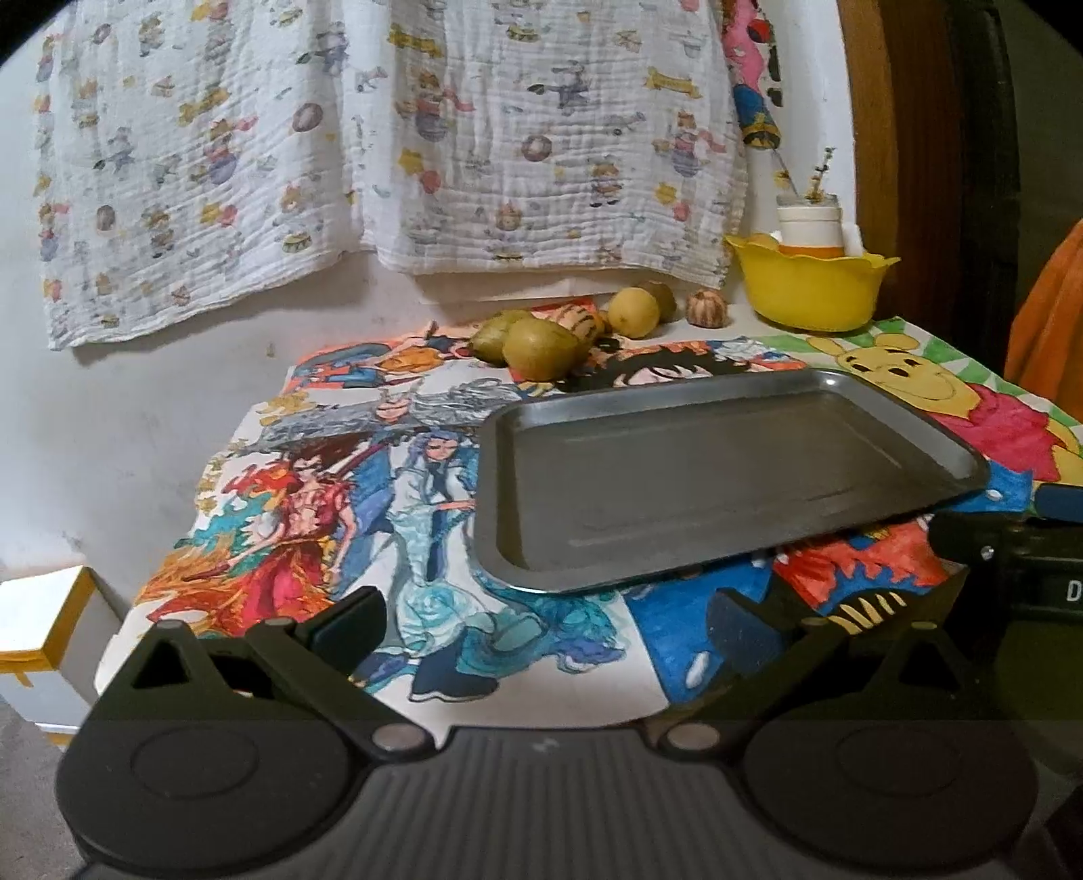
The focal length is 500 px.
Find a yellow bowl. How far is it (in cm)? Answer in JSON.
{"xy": [799, 292], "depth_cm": 48.7}
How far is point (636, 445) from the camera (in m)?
0.328
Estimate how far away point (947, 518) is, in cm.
15.0
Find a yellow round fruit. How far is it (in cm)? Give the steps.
Position in the image: (633, 310)
Opposite edges: (615, 294), (651, 330)
Size in pixels = √((651 - 615)² + (330 - 294)²) = 51 px
True size ≈ 5.5 cm
Depth = focal length × true size / size in pixels = 500 × 5.5 / 51 = 53.9 cm
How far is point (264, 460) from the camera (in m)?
0.321
